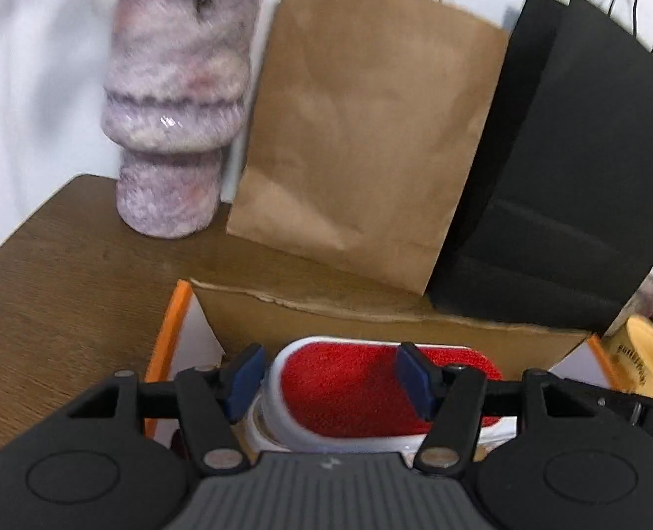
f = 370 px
nearest to cam (the spot at (495, 109)|the spot at (598, 84)): spot at (598, 84)
nearest to cam (the spot at (608, 327)|the spot at (96, 259)): spot at (96, 259)
nearest to cam (the spot at (565, 40)|the spot at (442, 217)): spot at (565, 40)
depth at the spot at (381, 103) (mm): 284
